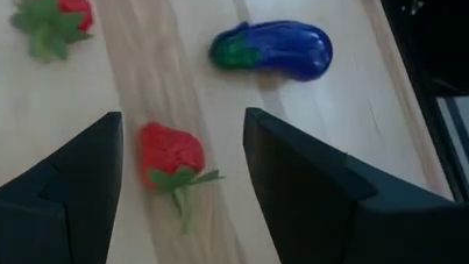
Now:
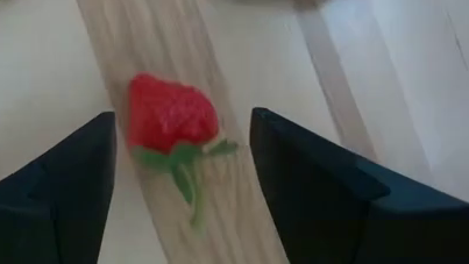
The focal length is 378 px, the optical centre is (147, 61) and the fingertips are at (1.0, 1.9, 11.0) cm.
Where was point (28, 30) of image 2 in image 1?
[77, 83]
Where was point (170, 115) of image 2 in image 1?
[174, 150]
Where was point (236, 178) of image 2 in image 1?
[212, 210]
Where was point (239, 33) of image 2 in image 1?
[220, 101]
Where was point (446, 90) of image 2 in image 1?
[367, 155]
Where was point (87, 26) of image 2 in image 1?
[116, 84]
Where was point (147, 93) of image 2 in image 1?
[155, 135]
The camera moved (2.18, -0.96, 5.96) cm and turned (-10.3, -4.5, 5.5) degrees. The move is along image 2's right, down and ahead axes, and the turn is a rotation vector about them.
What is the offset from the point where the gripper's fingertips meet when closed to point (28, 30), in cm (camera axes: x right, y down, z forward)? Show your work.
Match in image 1: (77, 83)
Lens distortion: small
Without the rotation = (77, 83) rotated by (10.3, 4.5, -5.5) degrees = (106, 20)
Shift in x = 106 - 28 = 78 px
Pixels from centre = 106 - 147 = -41 px
Depth = (focal length · move right - pixels from centre · move ahead) / shift = (378 · 2.18 - (-41) · 5.96) / 78 = (824.04 - (-244.36)) / 78 = 1068.4 / 78 = 13.7 cm
Right of the camera = (x - centre x) · depth / focal length = (28 - 147) · 13.7 / 378 = -4.3 cm
Down from the camera = (y - centre y) · depth / focal length = (30 - 61) · 13.7 / 378 = -1.1 cm
Offset = (right, down, depth) - fingertips = (-4.3, -1.1, 13.7) - (1.0, 1.9, 11.0) = (-5.3, -3.0, 2.7) cm
Between the fingers? no
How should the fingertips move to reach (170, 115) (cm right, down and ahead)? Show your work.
Match in image 1: (174, 150)
Lens distortion: small
Without the rotation = (174, 150) rotated by (10.3, 4.5, -5.5) degrees = (208, 77)
Shift in x = 208 - 170 = 38 px
Pixels from centre = 208 - 147 = 61 px
Depth = (focal length · move right - pixels from centre · move ahead) / shift = (378 · 2.18 - 61 · 5.96) / 38 = (824.04 - 363.56) / 38 = 460.48 / 38 = 12.1 cm
Right of the camera = (x - centre x) · depth / focal length = (170 - 147) · 12.1 / 378 = 0.7 cm
Down from the camera = (y - centre y) · depth / focal length = (115 - 61) · 12.1 / 378 = 1.7 cm
Offset = (right, down, depth) - fingertips = (0.7, 1.7, 12.1) - (1.0, 1.9, 11.0) = (-0.3, -0.2, 1.1) cm
Between the fingers? maybe
